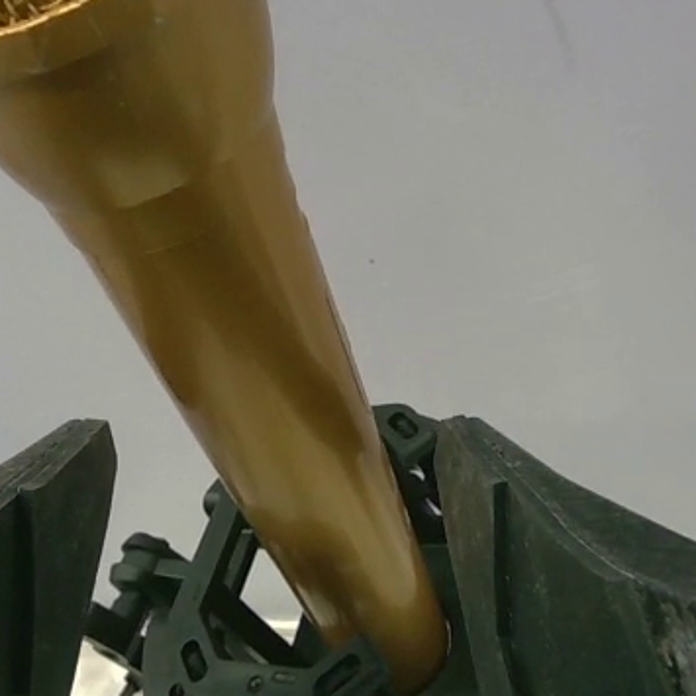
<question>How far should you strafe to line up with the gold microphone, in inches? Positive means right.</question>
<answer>-0.7</answer>
